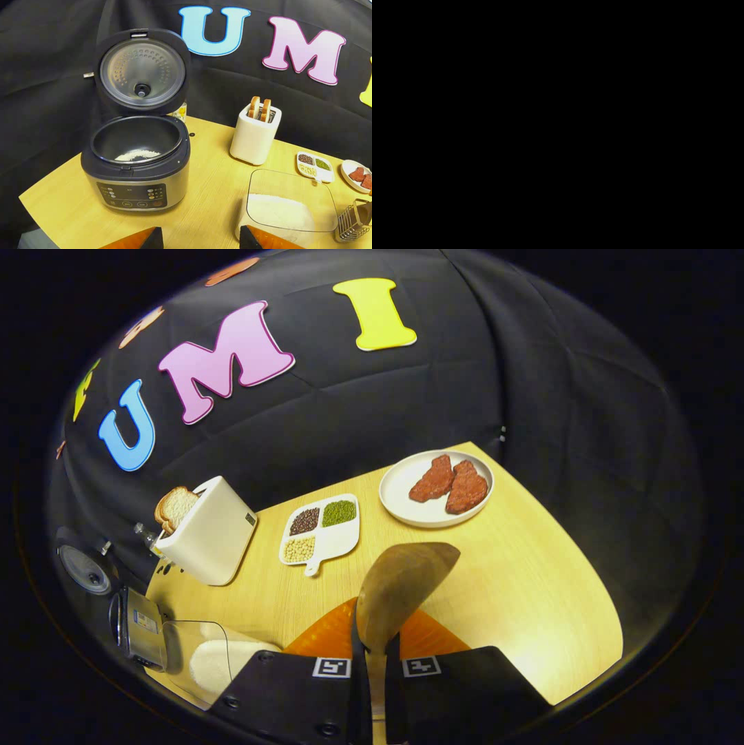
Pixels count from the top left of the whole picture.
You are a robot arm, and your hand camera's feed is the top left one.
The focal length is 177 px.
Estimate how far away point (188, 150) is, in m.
0.35
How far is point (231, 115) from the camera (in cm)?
80.1
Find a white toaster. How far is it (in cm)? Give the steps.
Pixel: (254, 135)
Edges: (235, 125), (273, 139)
Apparent size = sqrt((273 - 235)^2 + (139 - 125)^2) = 40 px
Physical size: about 11.9 cm
Distance = focal length * physical size / apparent size = 177 * 11.9 / 40 = 52.7 cm
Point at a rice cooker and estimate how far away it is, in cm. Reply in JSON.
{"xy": [136, 184], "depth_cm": 27.8}
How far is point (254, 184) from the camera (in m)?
0.47
